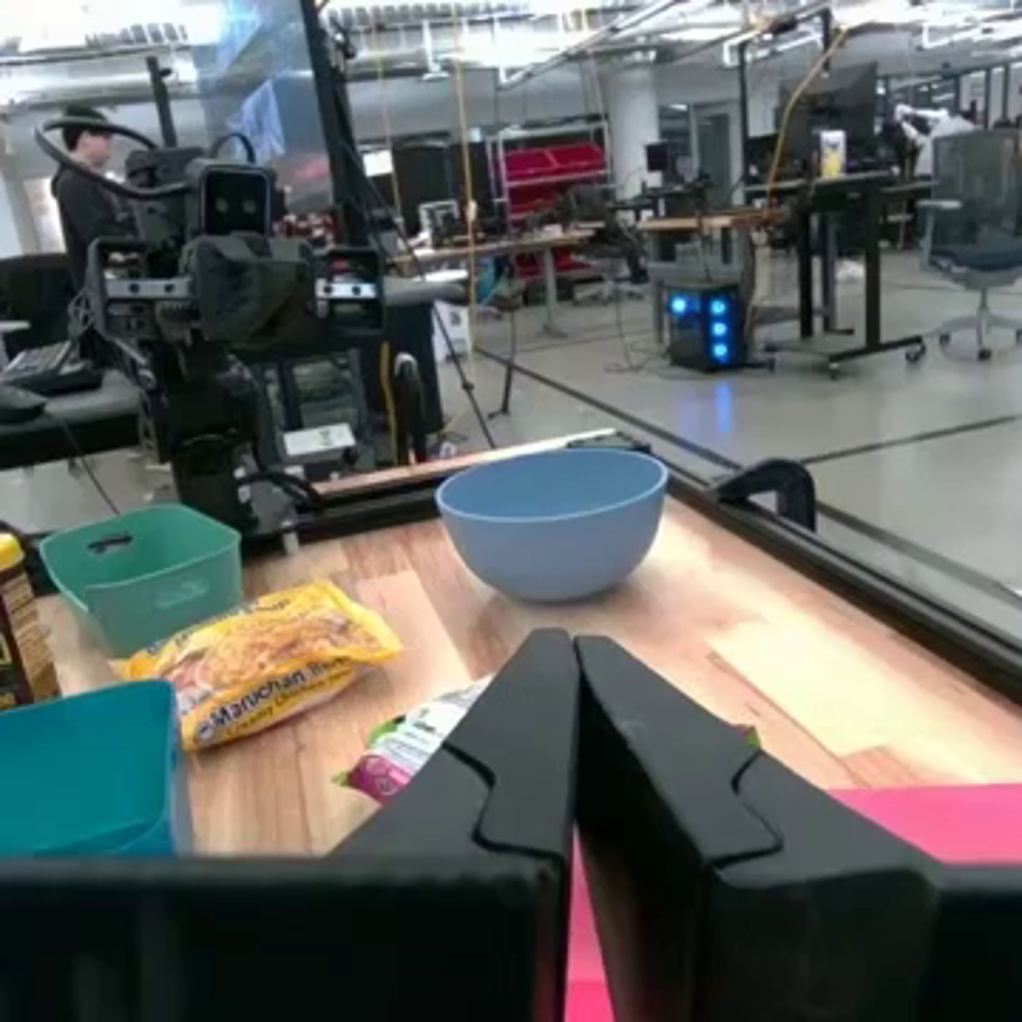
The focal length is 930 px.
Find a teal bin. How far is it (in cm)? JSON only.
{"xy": [132, 597], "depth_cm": 55.6}
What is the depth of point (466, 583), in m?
0.644
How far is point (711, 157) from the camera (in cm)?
487.1
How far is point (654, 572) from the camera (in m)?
0.621
